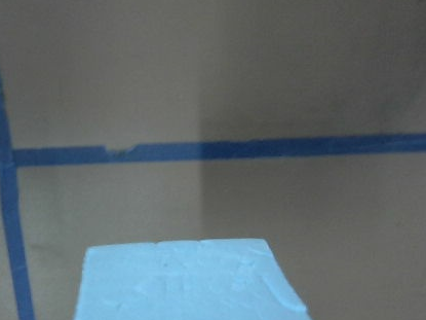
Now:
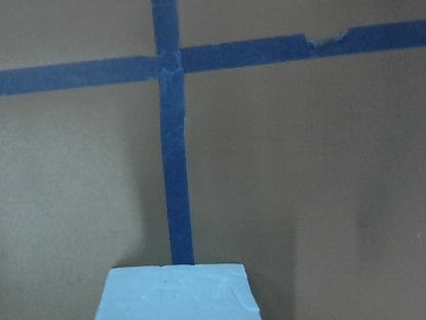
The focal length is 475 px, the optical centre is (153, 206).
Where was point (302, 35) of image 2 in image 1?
[103, 146]
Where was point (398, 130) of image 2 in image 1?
[177, 217]
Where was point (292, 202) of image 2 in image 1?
hidden
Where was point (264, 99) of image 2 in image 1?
[76, 189]
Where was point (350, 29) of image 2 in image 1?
[137, 144]
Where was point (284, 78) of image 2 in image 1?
[91, 176]
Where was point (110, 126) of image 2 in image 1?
out of view
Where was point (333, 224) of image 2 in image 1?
hidden
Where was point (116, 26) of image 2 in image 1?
out of view
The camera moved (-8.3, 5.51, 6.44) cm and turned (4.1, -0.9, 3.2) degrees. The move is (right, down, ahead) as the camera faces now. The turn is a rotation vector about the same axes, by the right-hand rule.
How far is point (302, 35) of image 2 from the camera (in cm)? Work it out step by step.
Same point in image 1: (103, 146)
Lens distortion: small
Without the rotation = (103, 146) rotated by (-4.1, 0.9, -3.2) degrees = (109, 183)
Shift in x = 109 - 302 = -193 px
Pixels from centre = 109 - 153 = -44 px
Depth = (focal length * move right - pixels from centre * move ahead) / shift = (475 * (-8.3) - (-44) * 6.44) / (-193) = (-3942.5 - (-283.36)) / (-193) = -3659.14 / (-193) = 19.0 cm
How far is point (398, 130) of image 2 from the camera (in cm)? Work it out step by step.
Same point in image 1: (177, 217)
Lens distortion: small
Without the rotation = (177, 217) rotated by (-4.1, 0.9, -3.2) degrees = (186, 250)
Shift in x = 186 - 398 = -212 px
Pixels from centre = 186 - 153 = 33 px
Depth = (focal length * move right - pixels from centre * move ahead) / shift = (475 * (-8.3) - 33 * 6.44) / (-212) = (-3942.5 - 212.52) / (-212) = -4155.02 / (-212) = 19.6 cm
